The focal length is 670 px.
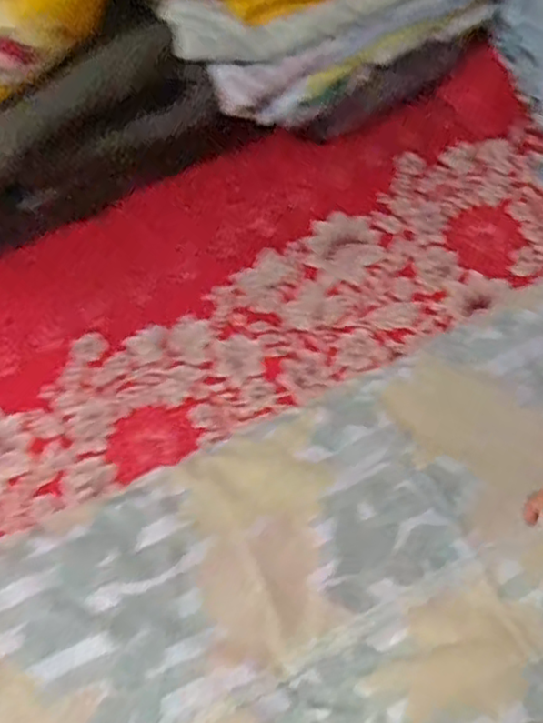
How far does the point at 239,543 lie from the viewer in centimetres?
75.2

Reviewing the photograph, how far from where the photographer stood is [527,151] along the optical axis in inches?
40.21

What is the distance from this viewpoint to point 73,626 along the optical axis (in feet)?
2.379

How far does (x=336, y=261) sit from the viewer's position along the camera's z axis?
3.271 ft

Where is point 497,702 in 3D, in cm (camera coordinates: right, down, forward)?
(22.5, 33.4, 67.4)

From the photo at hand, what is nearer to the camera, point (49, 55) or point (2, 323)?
point (49, 55)

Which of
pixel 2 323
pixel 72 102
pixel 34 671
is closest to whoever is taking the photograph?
pixel 34 671

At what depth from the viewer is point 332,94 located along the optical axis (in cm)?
96.0

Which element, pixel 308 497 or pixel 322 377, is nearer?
pixel 308 497

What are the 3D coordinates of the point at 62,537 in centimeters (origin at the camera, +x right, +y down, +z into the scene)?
(-22.5, 18.9, 76.3)

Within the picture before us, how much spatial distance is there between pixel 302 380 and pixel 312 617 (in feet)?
1.020

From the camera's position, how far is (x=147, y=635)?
2.376 ft

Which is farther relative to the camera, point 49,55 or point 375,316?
point 375,316

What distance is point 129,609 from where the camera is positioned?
28.78 inches

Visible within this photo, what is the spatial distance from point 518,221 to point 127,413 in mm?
640

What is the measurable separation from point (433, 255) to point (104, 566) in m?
0.614

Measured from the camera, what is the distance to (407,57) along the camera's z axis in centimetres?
98.1

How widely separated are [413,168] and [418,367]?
416 millimetres

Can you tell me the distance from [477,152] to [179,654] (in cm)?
83.1

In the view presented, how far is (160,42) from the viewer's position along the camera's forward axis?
2.822 ft

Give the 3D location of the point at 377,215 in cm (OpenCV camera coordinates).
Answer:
(16.6, -23.0, 101.8)

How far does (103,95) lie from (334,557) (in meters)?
0.660

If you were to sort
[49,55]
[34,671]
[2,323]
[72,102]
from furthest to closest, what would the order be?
[2,323] > [72,102] > [49,55] > [34,671]
